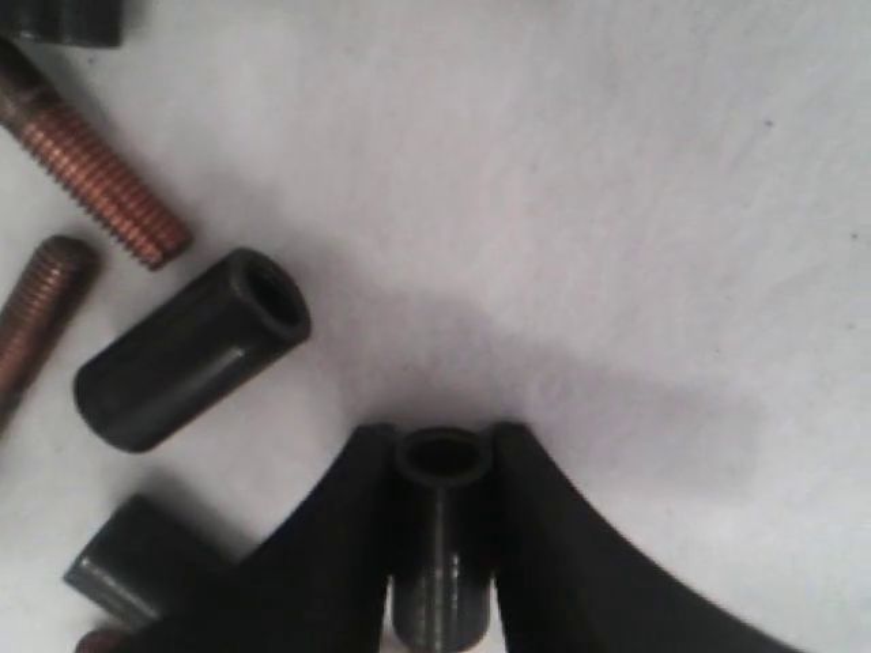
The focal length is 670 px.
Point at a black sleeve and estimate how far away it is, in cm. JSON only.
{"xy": [444, 573], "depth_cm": 10.2}
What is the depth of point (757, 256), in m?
0.103
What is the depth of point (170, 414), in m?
0.103
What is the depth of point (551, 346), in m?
0.112
